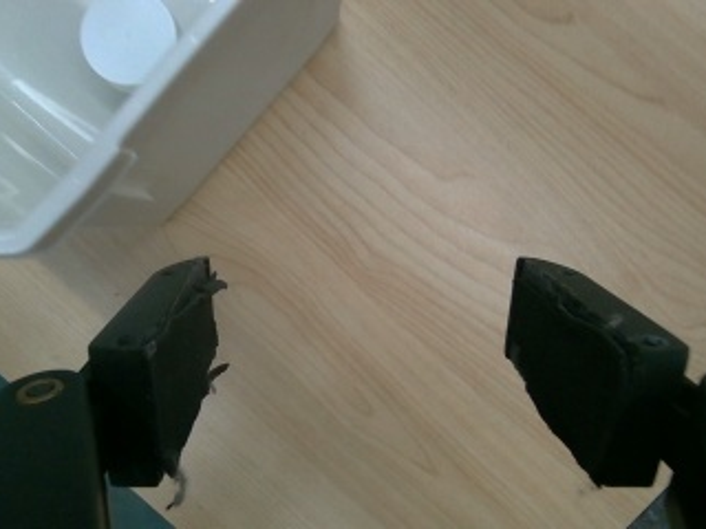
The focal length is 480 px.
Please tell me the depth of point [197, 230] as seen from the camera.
0.255 meters.

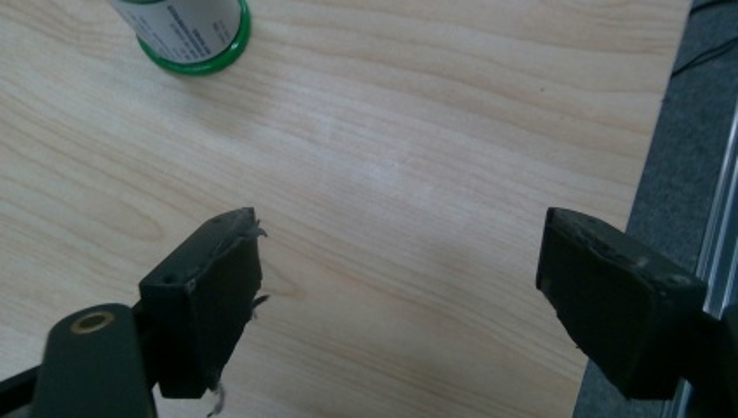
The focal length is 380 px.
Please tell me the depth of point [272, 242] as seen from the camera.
0.129 meters.

